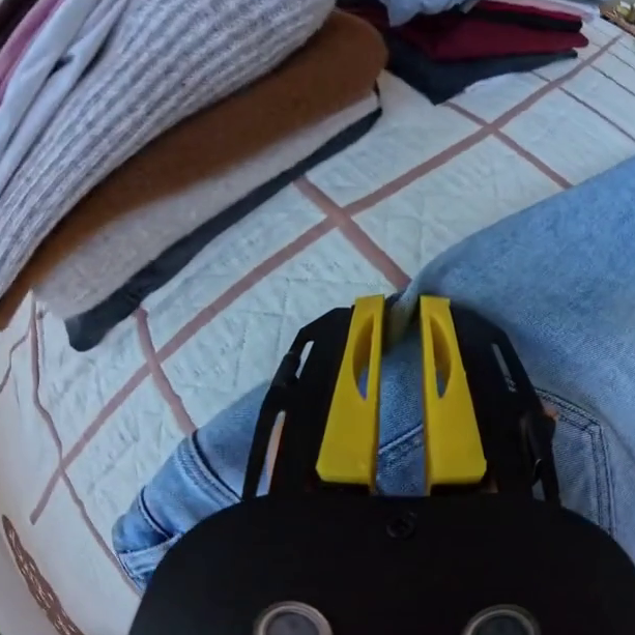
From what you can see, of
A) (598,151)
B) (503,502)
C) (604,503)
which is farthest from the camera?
(598,151)

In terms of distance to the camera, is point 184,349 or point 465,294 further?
point 184,349

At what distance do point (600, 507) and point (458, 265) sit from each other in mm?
235

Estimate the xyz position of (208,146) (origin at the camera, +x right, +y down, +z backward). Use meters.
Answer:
(-0.097, -0.136, -0.211)

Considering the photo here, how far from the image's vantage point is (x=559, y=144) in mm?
246

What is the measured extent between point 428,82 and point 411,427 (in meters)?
0.419

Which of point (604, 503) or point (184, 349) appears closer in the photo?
point (604, 503)

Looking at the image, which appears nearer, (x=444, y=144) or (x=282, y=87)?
(x=282, y=87)

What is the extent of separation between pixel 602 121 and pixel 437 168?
0.346 metres

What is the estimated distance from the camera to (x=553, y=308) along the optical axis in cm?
17.5

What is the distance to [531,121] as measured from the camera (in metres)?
0.265

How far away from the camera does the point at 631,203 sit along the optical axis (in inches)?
7.15

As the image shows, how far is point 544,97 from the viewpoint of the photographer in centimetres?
27.3

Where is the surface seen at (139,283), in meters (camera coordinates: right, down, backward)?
(-0.192, -0.033, -0.285)

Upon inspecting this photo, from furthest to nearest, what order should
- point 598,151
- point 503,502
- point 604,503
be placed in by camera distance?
point 598,151 → point 604,503 → point 503,502

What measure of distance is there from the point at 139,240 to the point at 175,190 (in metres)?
0.058

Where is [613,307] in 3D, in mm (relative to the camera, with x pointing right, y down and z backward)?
(257, -6, -166)

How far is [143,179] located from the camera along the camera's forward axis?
0.198m

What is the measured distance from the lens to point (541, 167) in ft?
0.798

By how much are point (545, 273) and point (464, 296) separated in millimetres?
82

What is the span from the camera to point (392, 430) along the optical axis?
0.603ft

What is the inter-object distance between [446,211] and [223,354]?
25.6 cm

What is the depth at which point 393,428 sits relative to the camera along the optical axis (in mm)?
184
